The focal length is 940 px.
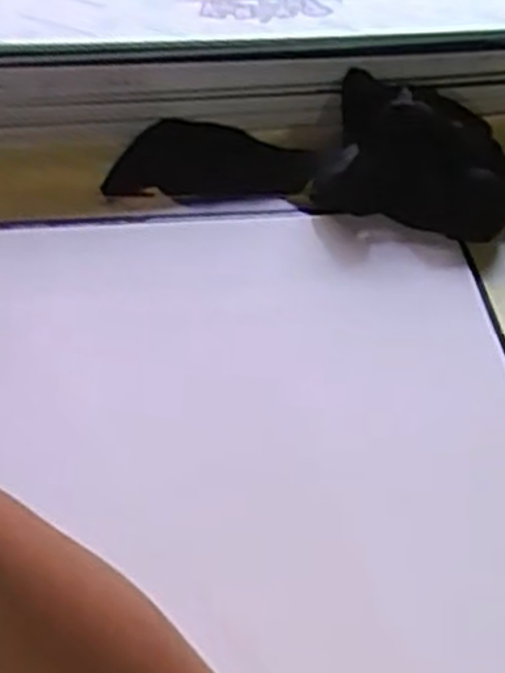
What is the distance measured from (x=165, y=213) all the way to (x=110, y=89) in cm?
10.9

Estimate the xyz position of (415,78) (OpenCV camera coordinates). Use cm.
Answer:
(13.6, -21.6, 76.5)

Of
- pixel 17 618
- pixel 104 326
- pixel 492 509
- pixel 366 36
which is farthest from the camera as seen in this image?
pixel 366 36

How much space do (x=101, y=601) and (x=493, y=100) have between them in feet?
2.061

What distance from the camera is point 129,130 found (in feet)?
2.472

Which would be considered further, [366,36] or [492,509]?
[366,36]

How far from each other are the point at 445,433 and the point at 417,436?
0.057ft

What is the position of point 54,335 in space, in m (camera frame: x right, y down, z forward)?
(-0.142, -0.001, 0.673)

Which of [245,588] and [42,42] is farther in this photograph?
[42,42]

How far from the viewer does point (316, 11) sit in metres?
0.761

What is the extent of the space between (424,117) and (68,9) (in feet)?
0.979

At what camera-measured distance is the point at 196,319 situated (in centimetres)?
67.1

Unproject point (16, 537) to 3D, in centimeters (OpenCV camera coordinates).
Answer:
(-8.0, 6.7, 32.4)

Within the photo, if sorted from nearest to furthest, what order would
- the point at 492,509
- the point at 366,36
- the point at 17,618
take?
the point at 17,618, the point at 492,509, the point at 366,36

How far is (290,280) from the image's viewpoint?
2.264 feet

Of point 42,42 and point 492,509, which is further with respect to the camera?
point 42,42

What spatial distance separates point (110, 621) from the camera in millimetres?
331

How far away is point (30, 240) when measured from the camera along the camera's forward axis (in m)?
0.692

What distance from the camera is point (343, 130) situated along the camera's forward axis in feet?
2.498

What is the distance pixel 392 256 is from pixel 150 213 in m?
0.189

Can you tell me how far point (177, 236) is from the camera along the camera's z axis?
70.5cm

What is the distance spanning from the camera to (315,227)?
2.357 feet

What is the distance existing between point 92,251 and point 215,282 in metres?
0.095
